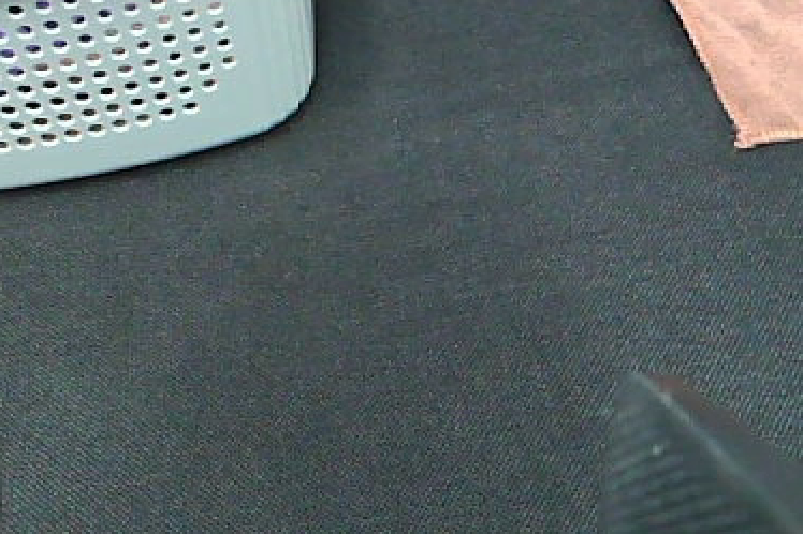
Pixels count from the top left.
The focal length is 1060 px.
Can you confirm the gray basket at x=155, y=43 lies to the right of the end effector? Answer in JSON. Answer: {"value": false}
